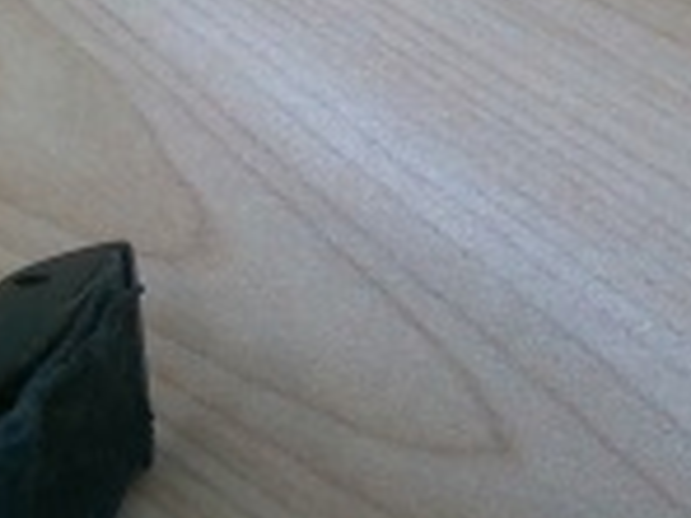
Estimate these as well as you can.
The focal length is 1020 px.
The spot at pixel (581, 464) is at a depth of 99 millimeters.
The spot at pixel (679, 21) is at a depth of 123 millimeters.
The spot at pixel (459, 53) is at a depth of 124 millimeters.
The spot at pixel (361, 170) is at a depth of 117 millimeters.
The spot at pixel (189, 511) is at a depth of 101 millimeters.
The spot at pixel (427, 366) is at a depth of 105 millimeters.
